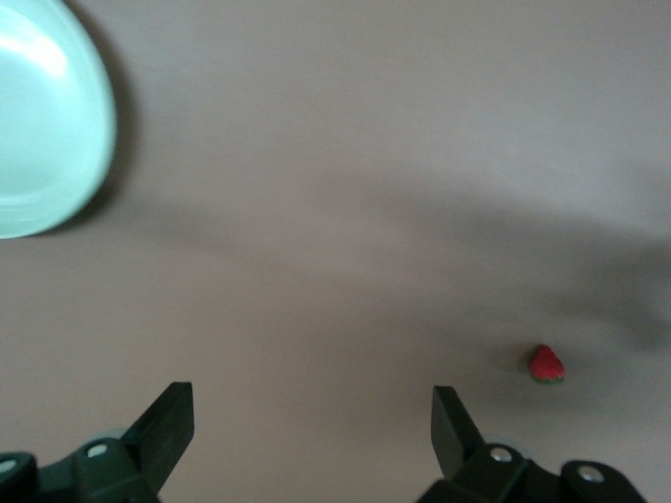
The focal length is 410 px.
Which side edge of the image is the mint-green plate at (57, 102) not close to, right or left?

right

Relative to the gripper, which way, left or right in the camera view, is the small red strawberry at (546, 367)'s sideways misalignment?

right

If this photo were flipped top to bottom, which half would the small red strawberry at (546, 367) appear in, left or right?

right

